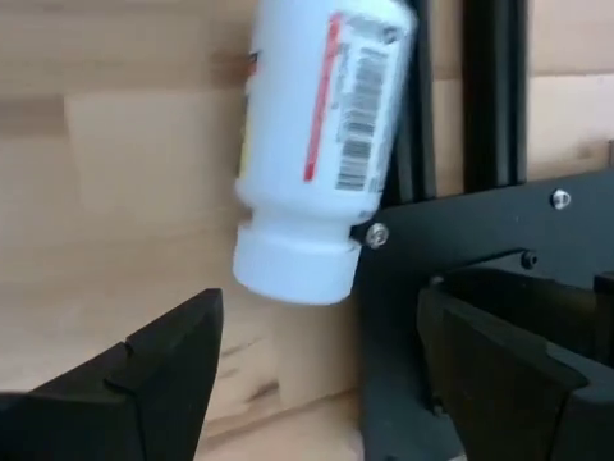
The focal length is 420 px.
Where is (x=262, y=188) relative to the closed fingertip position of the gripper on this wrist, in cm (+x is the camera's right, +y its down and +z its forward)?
(-1.8, -3.2, 1.6)

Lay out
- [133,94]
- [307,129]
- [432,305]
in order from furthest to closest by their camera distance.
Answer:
[133,94], [307,129], [432,305]

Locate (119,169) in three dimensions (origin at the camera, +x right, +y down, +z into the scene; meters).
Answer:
(-0.066, -0.021, 0.143)

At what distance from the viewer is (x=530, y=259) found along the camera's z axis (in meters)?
0.195

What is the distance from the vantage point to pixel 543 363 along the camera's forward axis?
68 millimetres

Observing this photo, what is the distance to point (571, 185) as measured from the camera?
0.209 metres

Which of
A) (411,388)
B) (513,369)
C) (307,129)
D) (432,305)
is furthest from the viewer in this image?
(411,388)

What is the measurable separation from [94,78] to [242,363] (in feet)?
0.398

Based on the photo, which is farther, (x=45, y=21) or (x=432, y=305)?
(x=45, y=21)

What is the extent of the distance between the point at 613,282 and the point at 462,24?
0.450 feet

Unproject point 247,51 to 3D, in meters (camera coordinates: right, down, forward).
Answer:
(-0.023, -0.068, 0.156)

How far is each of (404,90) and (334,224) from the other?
0.072 m

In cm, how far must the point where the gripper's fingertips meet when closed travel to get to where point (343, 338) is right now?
9.0

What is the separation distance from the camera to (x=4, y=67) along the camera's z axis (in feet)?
0.408

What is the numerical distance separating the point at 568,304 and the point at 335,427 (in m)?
0.118

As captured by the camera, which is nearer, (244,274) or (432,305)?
(432,305)

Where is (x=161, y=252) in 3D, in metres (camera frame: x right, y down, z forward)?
(-0.054, 0.008, 0.153)

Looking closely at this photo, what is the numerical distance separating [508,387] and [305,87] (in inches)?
3.44

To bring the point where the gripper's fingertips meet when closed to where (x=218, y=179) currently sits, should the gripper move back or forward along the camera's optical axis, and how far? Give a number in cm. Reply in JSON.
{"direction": "forward", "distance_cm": 4.9}

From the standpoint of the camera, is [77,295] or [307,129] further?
[77,295]

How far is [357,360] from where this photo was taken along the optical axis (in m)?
0.198

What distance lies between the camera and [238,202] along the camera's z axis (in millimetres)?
163

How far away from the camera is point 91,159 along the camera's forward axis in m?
0.138

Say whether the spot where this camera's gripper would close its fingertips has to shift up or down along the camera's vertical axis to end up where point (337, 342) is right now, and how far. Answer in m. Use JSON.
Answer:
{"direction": "down", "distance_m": 0.032}

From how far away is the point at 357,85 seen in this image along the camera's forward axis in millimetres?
118

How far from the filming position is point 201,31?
0.148 meters

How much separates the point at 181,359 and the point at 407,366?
0.422 feet
